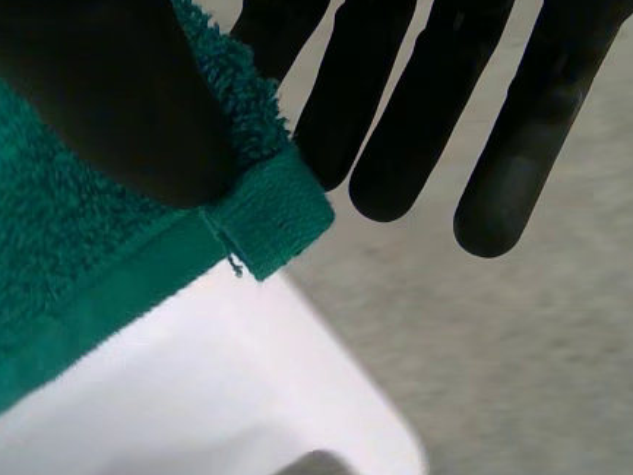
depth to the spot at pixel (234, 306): 60.1 centimeters
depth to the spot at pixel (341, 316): 71.7 centimeters
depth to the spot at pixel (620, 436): 59.6 centimeters
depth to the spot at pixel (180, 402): 45.0 centimeters
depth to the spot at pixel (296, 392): 57.7 centimeters
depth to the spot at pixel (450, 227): 64.7 centimeters
